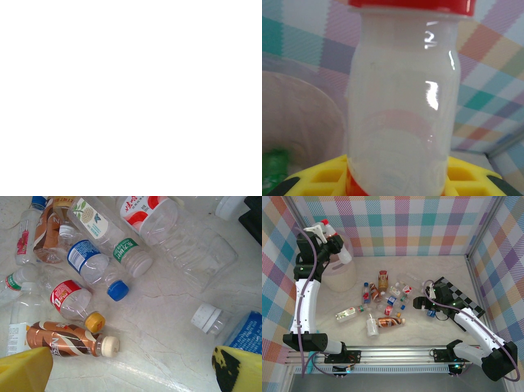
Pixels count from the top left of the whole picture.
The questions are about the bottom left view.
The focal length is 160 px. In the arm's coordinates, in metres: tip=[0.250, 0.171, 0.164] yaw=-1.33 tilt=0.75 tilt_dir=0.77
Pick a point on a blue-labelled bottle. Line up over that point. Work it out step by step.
Blue-labelled bottle: at (242, 332)
Going straight down, the gripper lands at: (177, 334)
Offset right in the image: about 0.069 m
Offset up in the image: about 0.008 m
Image right, in the arm's axes = (cos(yaw), sin(yaw)) = (cos(-1.33), sin(-1.33)) = (0.238, -0.971)
Image up, in the arm's axes = (-sin(yaw), cos(yaw)) = (0.971, 0.238)
Move = offset right * image right + offset up * image up = 0.069 * (0.238, -0.971) + 0.008 * (0.971, 0.238) = (0.024, -0.065) m
Goal = tip + move = (0.250, 0.171) + (0.024, -0.065) = (0.274, 0.106) m
Length of the move = sqrt(0.024^2 + (-0.065)^2) = 0.069 m
Lined up to begin with (within 0.02 m)? 0.069 >= 0.02, so no
